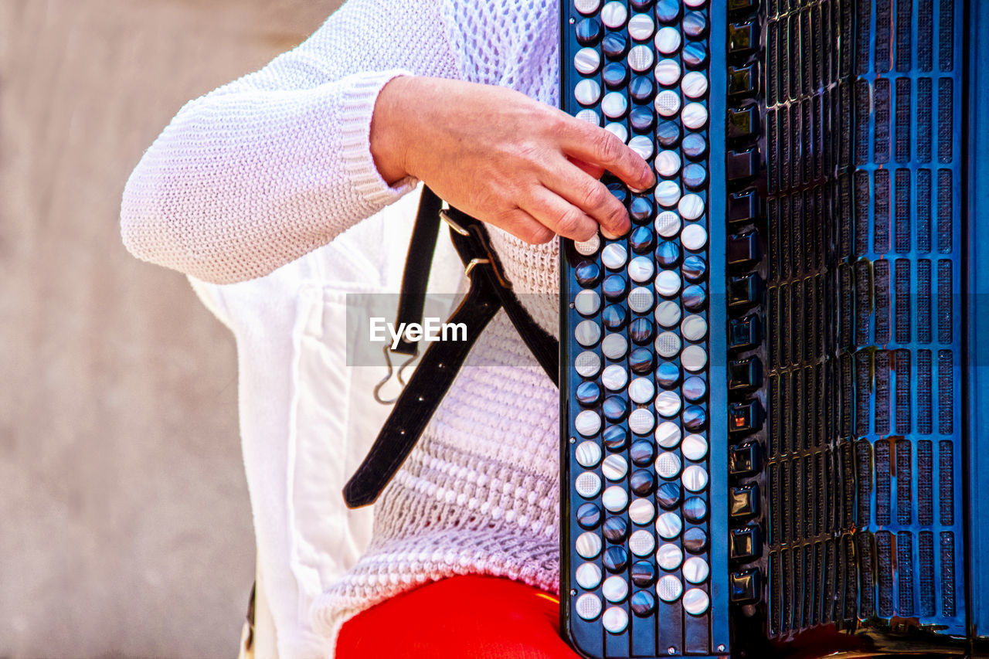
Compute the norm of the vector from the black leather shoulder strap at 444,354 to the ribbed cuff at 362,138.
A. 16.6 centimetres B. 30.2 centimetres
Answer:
A. 16.6 centimetres
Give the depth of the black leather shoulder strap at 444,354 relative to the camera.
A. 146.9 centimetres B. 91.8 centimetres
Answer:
B. 91.8 centimetres
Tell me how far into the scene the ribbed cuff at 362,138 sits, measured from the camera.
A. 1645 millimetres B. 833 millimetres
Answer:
B. 833 millimetres
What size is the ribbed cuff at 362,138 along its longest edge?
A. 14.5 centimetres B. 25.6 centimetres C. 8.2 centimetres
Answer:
C. 8.2 centimetres
